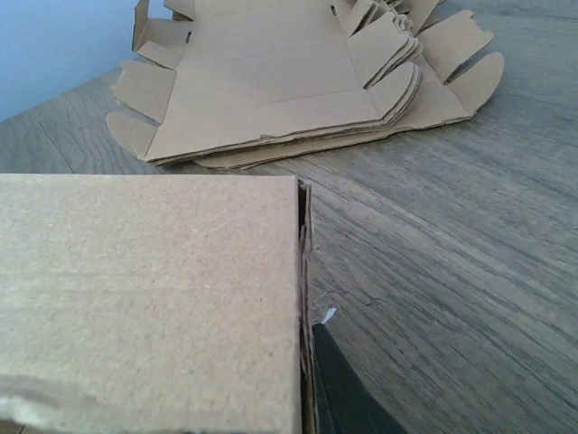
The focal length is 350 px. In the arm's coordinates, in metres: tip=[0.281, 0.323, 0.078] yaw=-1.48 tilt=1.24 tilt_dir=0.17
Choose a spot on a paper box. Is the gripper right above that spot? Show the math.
Paper box: pixel (155, 316)
Where the gripper would land: (293, 344)
Offset right in the picture ≈ -0.016 m
Offset up in the picture ≈ -0.012 m (as if seen from straight overhead; perspective puts the point's pixel above the landing spot)
Picture right, in the arm's axes = (cos(yaw), sin(yaw)) = (cos(-1.48), sin(-1.48)) = (0.091, -0.996)
Picture up, in the arm's axes = (-sin(yaw), cos(yaw)) = (0.996, 0.091)
Move = offset right × picture right + offset up × picture up = -0.016 × (0.091, -0.996) + (-0.012) × (0.996, 0.091) = (-0.013, 0.015) m
New position = tip + move = (0.281, 0.323) + (-0.013, 0.015) = (0.268, 0.338) m
Distance to move = √((-0.013)² + 0.015²) = 0.01985 m
Lined up (within 0.02 m)? 0.01985 < 0.02, so yes
